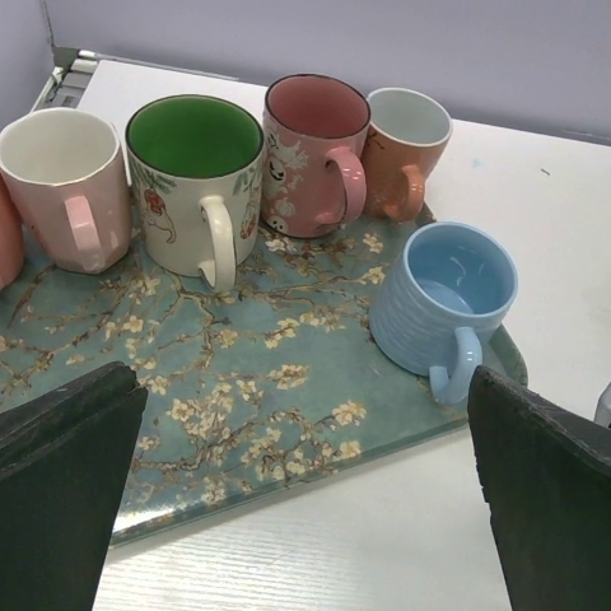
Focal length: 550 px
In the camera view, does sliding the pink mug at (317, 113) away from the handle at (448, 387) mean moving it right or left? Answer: left
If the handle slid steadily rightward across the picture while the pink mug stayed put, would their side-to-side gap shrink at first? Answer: no
